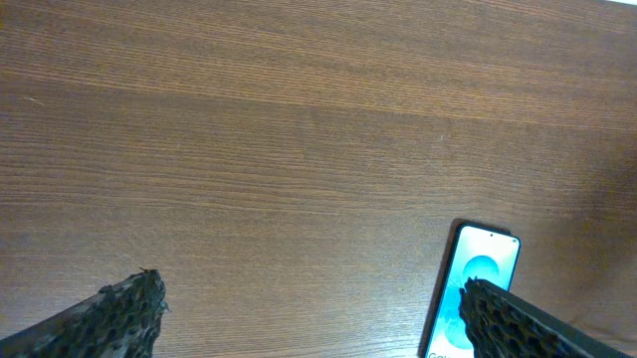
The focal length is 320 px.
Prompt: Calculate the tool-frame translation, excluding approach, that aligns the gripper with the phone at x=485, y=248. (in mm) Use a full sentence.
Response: The sideways and vertical offset from the gripper's axis to the phone at x=485, y=248 is 178 mm right and 145 mm down.

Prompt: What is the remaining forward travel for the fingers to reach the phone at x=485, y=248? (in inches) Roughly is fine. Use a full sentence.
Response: In the gripper's forward direction, the gap from the tips to the phone at x=485, y=248 measures 8 in.

